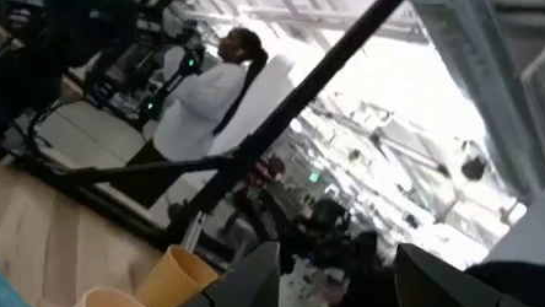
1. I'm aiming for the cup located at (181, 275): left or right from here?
left
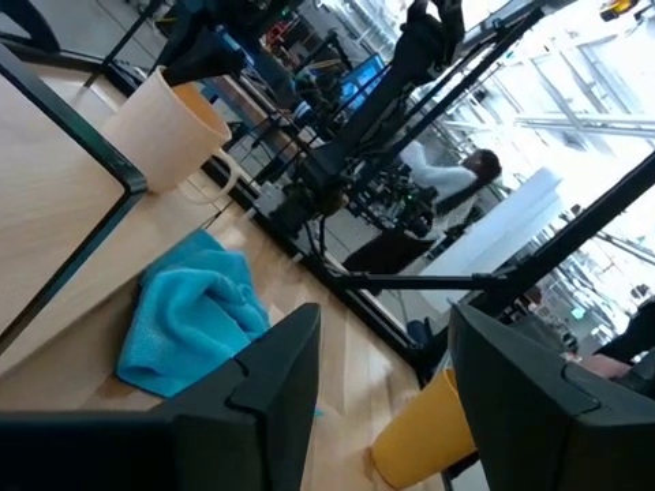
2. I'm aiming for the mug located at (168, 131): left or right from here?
left
